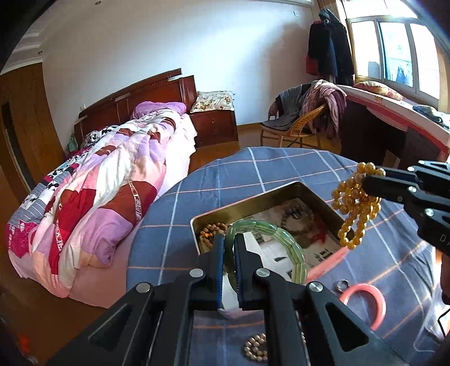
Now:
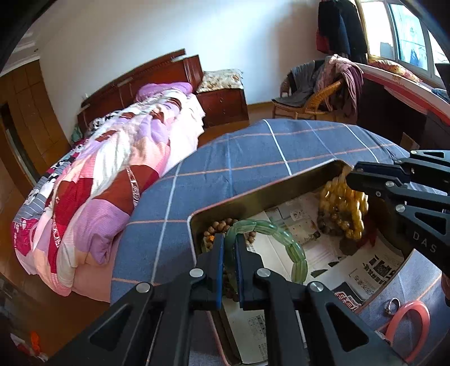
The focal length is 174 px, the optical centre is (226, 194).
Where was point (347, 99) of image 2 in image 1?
[329, 122]
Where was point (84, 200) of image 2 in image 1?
[88, 208]
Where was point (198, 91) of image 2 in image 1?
[192, 111]
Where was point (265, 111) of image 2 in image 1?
[254, 132]
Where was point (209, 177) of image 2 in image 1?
[203, 194]
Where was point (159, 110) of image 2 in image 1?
[156, 130]
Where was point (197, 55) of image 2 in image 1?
[192, 76]
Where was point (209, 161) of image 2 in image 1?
[203, 182]
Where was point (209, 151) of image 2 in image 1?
[203, 174]
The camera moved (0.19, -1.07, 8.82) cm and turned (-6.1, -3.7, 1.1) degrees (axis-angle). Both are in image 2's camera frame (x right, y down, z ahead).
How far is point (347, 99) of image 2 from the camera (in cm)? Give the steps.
In image 1: (329, 122)
Lens distortion: too large to triangulate
Depth by eye ≈ 72.0 cm
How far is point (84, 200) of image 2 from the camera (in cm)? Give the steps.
In image 1: (88, 208)
Lens distortion: too large to triangulate
Depth by eye ≈ 50.0 cm
